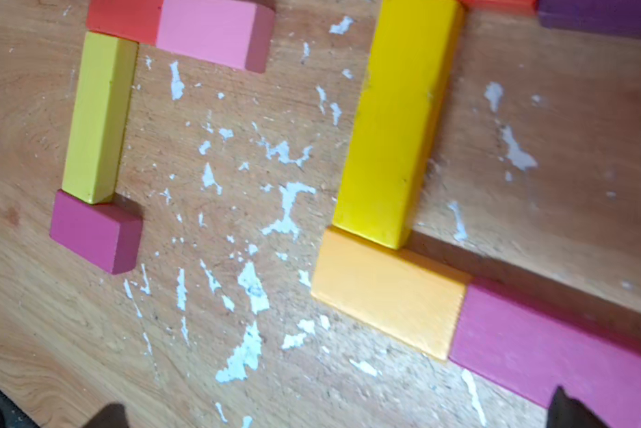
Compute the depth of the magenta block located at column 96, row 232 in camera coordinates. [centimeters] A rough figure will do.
About 26cm.
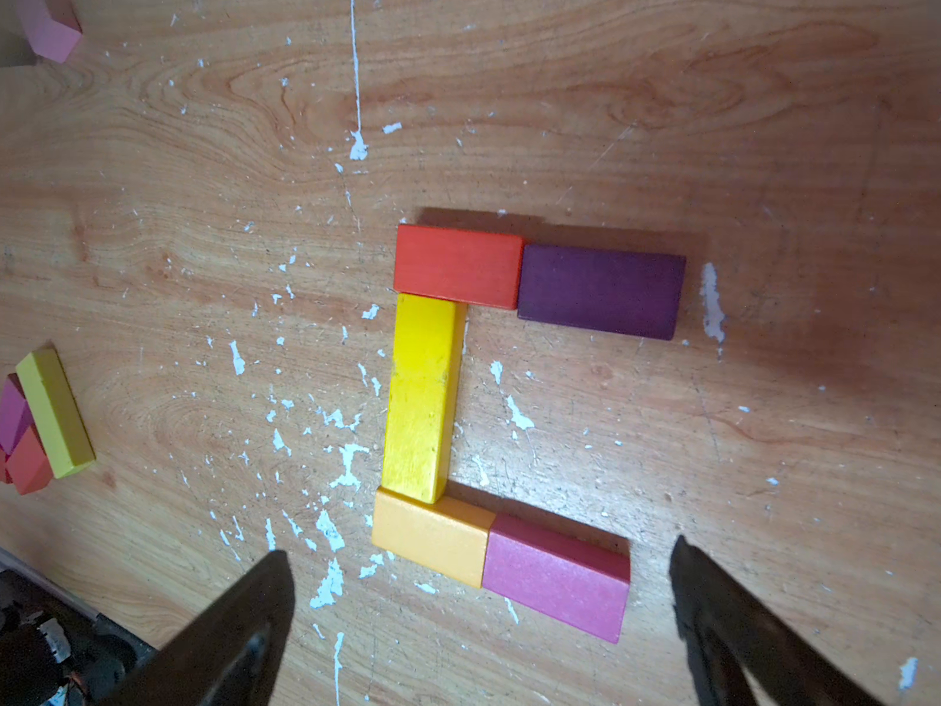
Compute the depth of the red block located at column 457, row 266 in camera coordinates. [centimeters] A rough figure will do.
About 17cm.
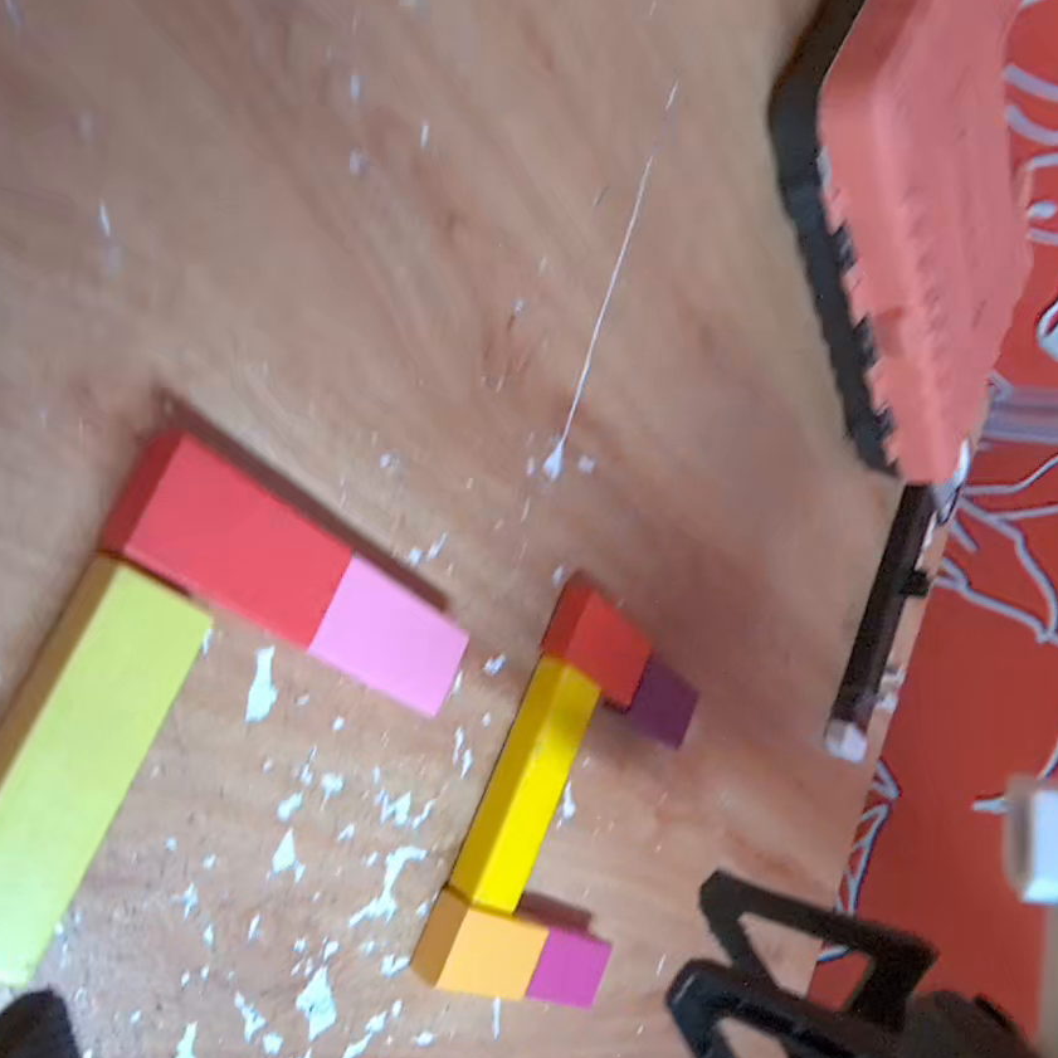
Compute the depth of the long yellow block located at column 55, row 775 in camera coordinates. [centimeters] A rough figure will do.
About 19cm.
